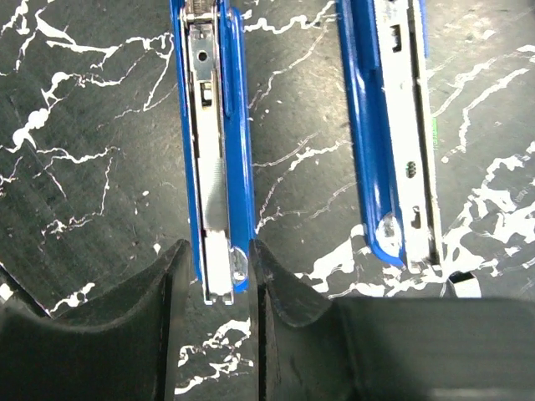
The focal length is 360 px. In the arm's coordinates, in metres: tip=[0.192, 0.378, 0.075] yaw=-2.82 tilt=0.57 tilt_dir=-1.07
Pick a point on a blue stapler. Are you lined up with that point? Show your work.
Blue stapler: pixel (382, 24)
Going straight down, the gripper lands at: (226, 221)
Error right in the image ≈ 0.064 m
Error up in the image ≈ 0.086 m
Image right, in the arm's axes = (cos(yaw), sin(yaw)) = (cos(-2.82), sin(-2.82)) = (-0.949, -0.316)
Image up, in the arm's axes = (-sin(yaw), cos(yaw)) = (0.316, -0.949)
Move = error right * image right + error up * image up = 0.064 * (-0.949, -0.316) + 0.086 * (0.316, -0.949) = (-0.034, -0.102) m
New position = tip + move = (0.192, 0.378) + (-0.034, -0.102) = (0.158, 0.276) m
Length of the move = sqrt((-0.034)^2 + (-0.102)^2) = 0.108 m
Lined up (within 0.02 m)? 0.108 >= 0.02, so no
